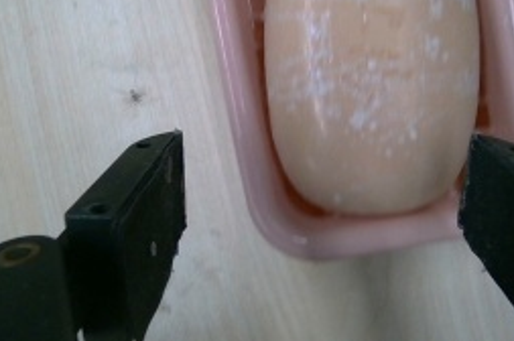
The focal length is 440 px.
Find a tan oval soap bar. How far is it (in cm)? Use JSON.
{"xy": [370, 13], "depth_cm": 11.4}
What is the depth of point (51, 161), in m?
0.17
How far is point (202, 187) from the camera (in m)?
0.16
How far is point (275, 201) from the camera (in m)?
0.13
